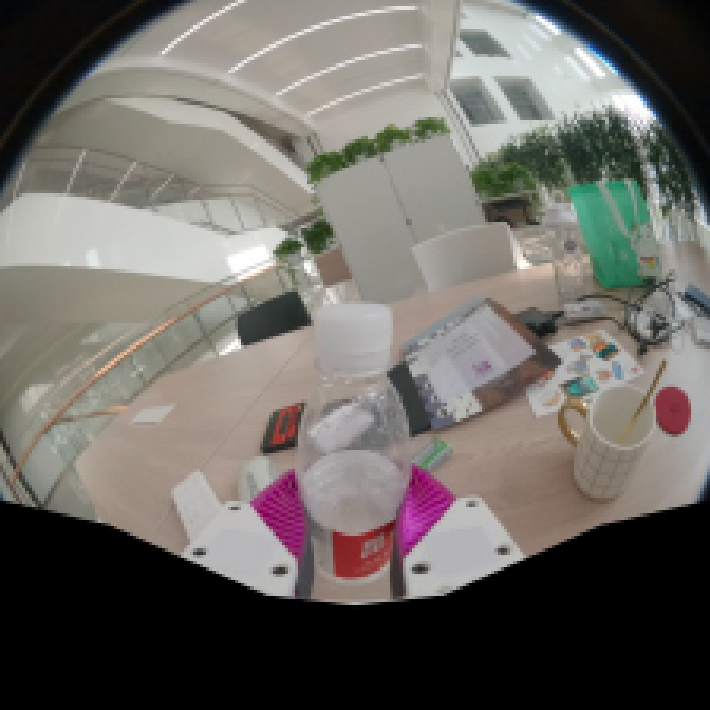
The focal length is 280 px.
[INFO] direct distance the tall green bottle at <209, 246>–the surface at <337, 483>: Not in the image
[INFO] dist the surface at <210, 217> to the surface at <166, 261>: 1.47 m
